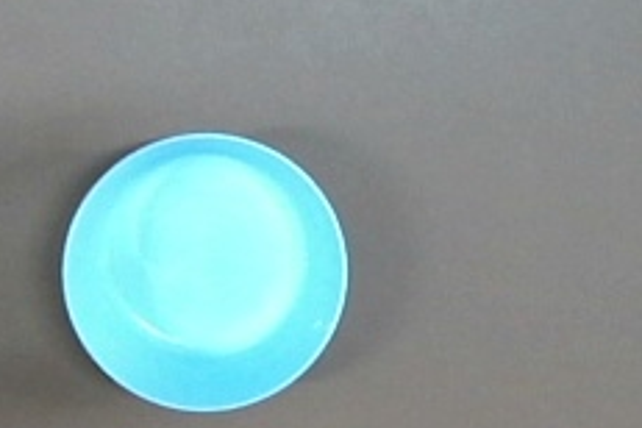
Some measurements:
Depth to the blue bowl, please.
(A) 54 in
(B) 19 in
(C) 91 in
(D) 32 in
B
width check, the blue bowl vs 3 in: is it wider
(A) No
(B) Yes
B
